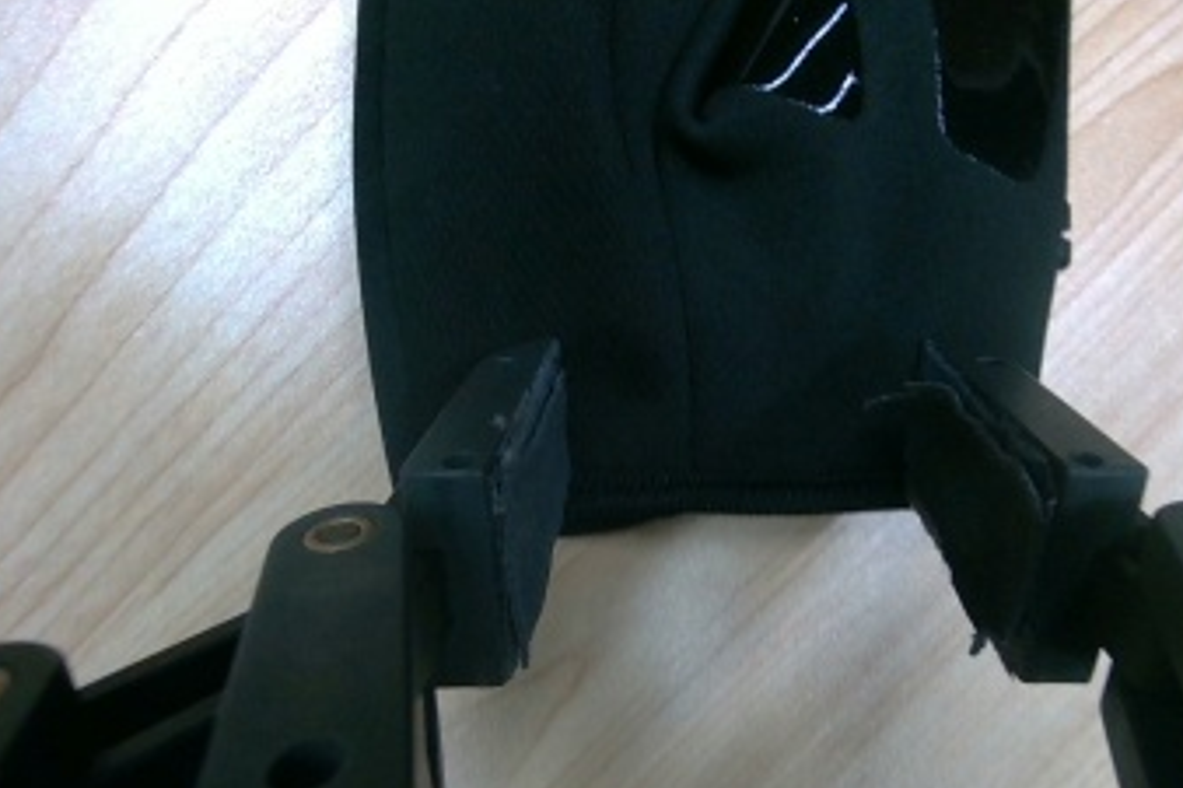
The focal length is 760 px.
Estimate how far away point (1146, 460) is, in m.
0.124
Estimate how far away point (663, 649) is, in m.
0.113
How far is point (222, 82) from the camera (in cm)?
10.4
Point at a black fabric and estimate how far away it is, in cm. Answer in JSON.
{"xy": [624, 208], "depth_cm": 9.6}
